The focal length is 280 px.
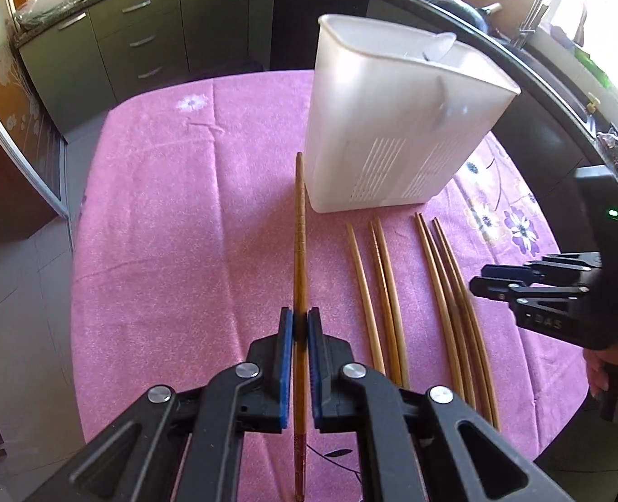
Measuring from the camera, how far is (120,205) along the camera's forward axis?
0.755 feet

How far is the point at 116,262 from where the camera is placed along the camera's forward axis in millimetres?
206

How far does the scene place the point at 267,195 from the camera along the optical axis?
0.838ft

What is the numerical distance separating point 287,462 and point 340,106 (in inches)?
9.46

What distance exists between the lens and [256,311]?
8.24 inches

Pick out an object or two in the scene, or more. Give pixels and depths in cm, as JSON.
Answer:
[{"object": "white slotted utensil holder", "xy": [396, 131], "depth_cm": 16.4}, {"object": "flowered tablecloth", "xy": [173, 223], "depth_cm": 23.0}]

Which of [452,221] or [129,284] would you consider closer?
[129,284]

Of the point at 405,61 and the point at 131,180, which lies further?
the point at 131,180

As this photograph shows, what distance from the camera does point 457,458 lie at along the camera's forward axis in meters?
0.042

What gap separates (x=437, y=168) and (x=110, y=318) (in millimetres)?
305

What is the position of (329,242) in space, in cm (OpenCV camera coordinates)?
(1.8, -0.8, 24.3)

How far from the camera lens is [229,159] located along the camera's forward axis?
0.269m

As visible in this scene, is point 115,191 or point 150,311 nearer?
point 150,311

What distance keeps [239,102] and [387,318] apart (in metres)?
0.301

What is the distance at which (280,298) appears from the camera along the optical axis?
0.709 ft

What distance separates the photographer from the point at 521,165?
22.95 inches

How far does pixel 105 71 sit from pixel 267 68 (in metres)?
0.969

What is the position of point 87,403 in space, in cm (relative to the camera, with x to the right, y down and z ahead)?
(-18.1, 12.8, 15.0)
